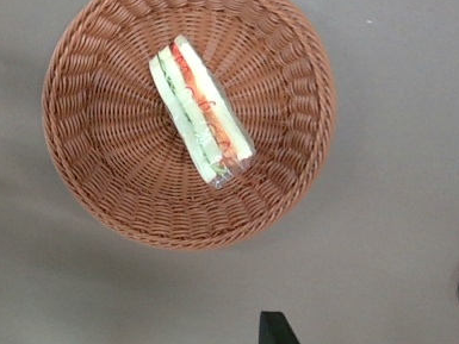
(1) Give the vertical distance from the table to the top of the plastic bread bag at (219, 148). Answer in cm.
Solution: 12.9
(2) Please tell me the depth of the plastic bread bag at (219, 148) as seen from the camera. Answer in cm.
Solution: 40.8
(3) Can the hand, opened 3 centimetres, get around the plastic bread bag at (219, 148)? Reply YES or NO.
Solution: NO.
